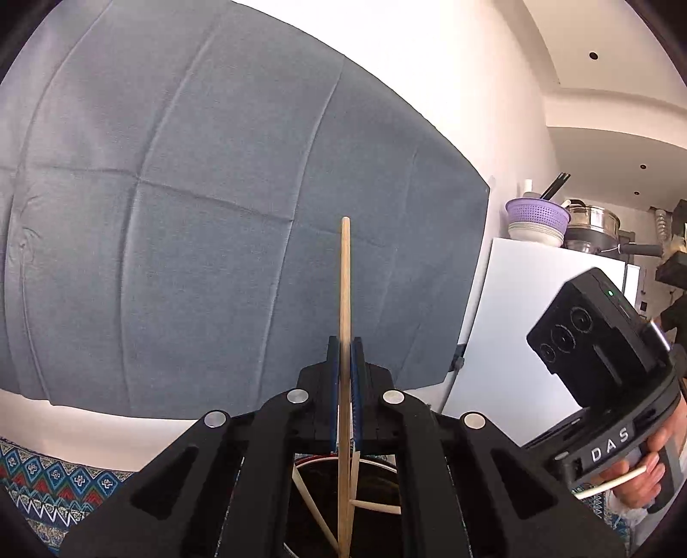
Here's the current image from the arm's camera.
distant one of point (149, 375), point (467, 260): Point (467, 260).
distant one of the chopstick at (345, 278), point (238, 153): Point (238, 153).
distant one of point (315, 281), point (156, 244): Point (315, 281).
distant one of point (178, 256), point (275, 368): Point (275, 368).
